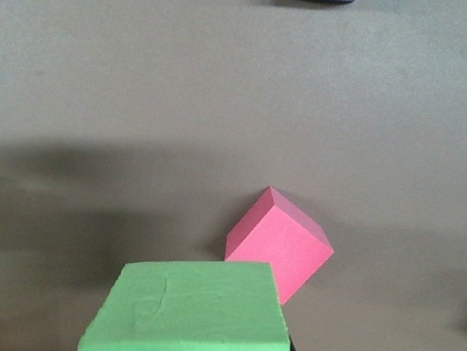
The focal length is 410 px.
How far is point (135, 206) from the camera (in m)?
0.367
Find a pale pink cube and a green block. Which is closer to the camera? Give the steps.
Pale pink cube: pixel (274, 233), depth ≈ 30.6 cm
Green block: pixel (185, 346), depth ≈ 11.2 cm
Comparison: 11.2 < 30.6
Answer: green block
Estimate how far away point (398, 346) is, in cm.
38.9
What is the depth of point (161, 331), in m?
0.118
